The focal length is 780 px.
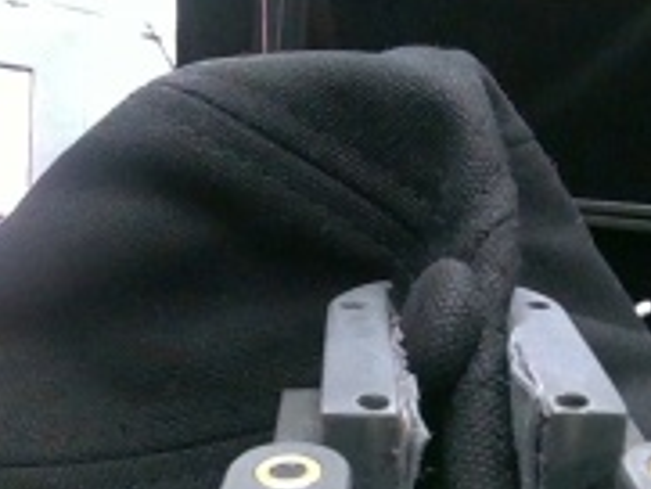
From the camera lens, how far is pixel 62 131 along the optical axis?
81.36 inches

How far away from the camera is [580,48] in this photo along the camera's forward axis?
135.9cm

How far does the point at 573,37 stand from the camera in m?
1.367

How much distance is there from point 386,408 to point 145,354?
0.243ft

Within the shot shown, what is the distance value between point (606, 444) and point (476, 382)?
1.00 inches

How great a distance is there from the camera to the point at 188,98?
146 millimetres

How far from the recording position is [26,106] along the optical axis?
1958 millimetres

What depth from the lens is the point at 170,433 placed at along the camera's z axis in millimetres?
145

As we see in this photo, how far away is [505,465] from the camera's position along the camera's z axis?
95 mm

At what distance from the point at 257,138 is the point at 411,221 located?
0.104 feet

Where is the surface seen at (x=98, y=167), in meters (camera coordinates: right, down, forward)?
(-0.042, -0.014, 0.149)

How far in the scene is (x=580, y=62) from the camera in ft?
4.459

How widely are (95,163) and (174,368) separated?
4.1 centimetres

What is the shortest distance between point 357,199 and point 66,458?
0.234 feet

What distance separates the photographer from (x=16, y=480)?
0.139 meters

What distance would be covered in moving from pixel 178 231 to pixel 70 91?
2.077 m

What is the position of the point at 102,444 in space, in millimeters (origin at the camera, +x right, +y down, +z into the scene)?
(-41, 37, 144)

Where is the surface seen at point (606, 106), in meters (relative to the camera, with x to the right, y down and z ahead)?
(0.479, -0.235, 1.333)
